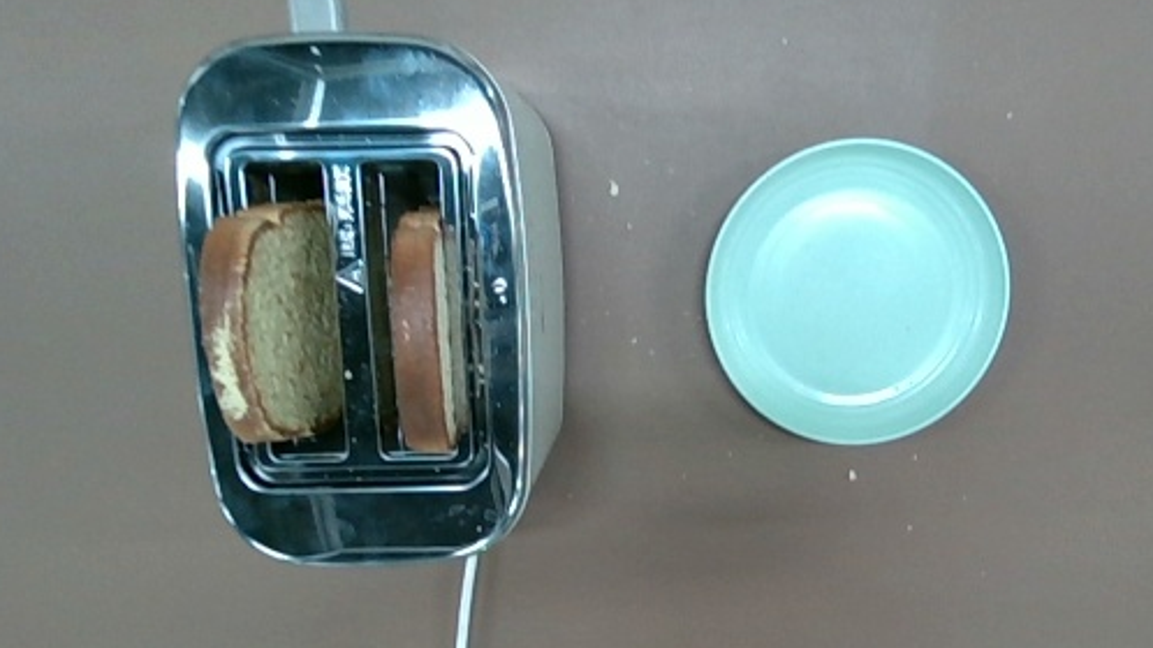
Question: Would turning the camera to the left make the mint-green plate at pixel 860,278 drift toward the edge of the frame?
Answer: yes

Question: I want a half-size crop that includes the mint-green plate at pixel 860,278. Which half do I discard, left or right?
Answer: left

